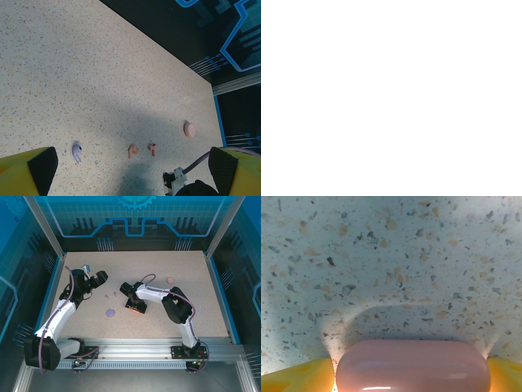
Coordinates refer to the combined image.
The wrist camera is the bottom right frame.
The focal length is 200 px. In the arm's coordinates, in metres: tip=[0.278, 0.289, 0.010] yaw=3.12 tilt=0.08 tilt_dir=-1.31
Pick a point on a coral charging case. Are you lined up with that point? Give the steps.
Coral charging case: pixel (412, 376)
Where the gripper would land: (408, 368)
Error right in the picture ~ 0.002 m
Error up in the picture ~ 0.010 m (measured parallel to the ground, though from here the point appears below the landing spot)
Picture right, in the arm's axes = (cos(yaw), sin(yaw)) = (cos(3.12), sin(3.12)) = (-1.000, 0.022)
Picture up, in the arm's axes = (-sin(yaw), cos(yaw)) = (-0.022, -1.000)
Move = error right * picture right + error up * picture up = 0.002 * (-1.000, 0.022) + 0.010 * (-0.022, -1.000) = (-0.002, -0.010) m
New position = tip + move = (0.278, 0.289) + (-0.002, -0.010) = (0.276, 0.279) m
Length of the move = sqrt((-0.002)**2 + (-0.010)**2) = 0.010 m
Lined up (within 0.02 m)? 0.010 < 0.02, so yes
